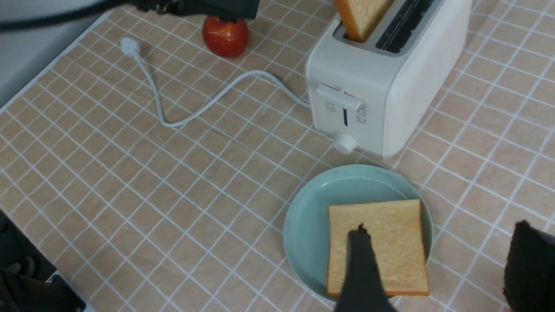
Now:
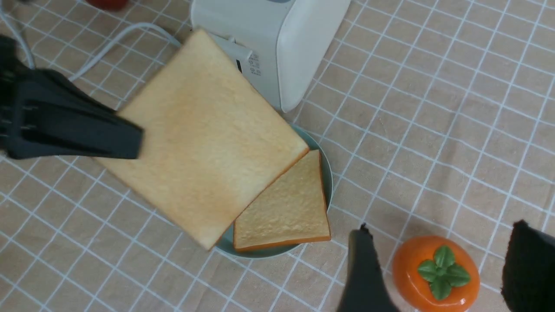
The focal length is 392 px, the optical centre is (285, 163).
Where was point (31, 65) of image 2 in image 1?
[158, 104]
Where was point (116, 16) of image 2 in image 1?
[233, 63]
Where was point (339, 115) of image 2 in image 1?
[442, 165]
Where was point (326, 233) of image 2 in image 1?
[424, 288]
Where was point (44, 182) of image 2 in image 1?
[159, 209]
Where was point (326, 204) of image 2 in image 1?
[425, 257]
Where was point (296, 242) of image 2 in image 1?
[392, 293]
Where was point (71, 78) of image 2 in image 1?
[190, 117]
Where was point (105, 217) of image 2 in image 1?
[208, 247]
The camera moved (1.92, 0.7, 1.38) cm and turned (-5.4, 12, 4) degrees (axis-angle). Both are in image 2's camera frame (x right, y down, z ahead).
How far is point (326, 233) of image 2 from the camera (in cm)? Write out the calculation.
In image 1: (424, 288)
Lens distortion: small
With the camera's turn undone = (424, 288) rotated by (5.4, -12, -4) degrees = (341, 237)
Shift in x = 341 - 326 = 15 px
Pixels from centre = 341 - 285 = 56 px
Depth = (focal length · move right - pixels from centre · move ahead) / shift = (392 · 1.92 - 56 · 1.38) / 15 = (752.64 - 77.28) / 15 = 675.36 / 15 = 45.0 cm
